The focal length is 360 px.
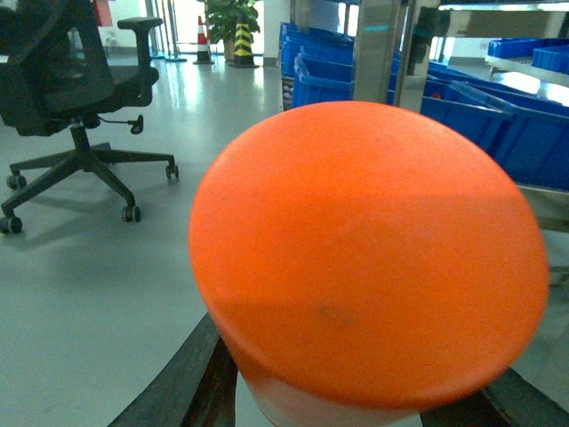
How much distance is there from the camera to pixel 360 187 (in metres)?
0.07

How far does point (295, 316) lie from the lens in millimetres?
60

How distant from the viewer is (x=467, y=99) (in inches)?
37.76

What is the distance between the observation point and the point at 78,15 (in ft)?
3.20

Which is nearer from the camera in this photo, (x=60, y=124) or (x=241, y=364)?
(x=241, y=364)

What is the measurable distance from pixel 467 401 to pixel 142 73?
1.37m

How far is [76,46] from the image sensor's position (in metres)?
1.03

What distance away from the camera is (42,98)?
1.01 meters

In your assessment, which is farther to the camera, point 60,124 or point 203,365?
point 60,124

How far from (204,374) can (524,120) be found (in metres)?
0.96

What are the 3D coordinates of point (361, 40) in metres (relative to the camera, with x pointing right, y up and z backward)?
(0.122, 0.310, -0.608)

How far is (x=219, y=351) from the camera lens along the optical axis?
0.244 ft

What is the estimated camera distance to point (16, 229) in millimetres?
1150

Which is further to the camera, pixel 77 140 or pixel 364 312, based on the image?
pixel 77 140

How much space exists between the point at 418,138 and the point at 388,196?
1.7 centimetres

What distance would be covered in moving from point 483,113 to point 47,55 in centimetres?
114.5

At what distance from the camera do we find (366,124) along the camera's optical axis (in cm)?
7.8

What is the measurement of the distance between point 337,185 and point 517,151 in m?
0.97

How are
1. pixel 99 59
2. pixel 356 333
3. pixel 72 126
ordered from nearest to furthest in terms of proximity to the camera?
pixel 356 333 < pixel 99 59 < pixel 72 126

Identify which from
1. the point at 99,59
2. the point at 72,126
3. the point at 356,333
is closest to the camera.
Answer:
the point at 356,333

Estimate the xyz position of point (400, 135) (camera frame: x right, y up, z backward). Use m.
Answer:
(0.023, 0.018, -0.076)

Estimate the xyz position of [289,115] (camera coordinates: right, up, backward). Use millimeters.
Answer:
(0, 24, -80)
